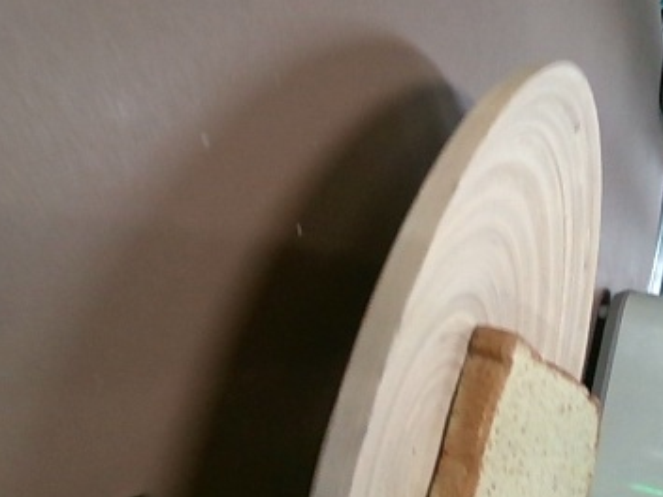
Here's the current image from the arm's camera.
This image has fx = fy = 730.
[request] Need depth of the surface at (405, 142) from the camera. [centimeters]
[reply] I'd say 23.8 centimeters.
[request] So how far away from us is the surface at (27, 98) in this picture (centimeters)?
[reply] I'd estimate 11.0 centimeters.
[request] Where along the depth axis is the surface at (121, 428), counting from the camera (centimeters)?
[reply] Roughly 13.9 centimeters.
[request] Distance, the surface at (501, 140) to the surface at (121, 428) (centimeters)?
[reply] Roughly 13.8 centimeters in a straight line.
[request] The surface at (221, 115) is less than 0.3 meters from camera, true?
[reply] yes
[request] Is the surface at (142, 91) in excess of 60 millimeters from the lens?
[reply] yes
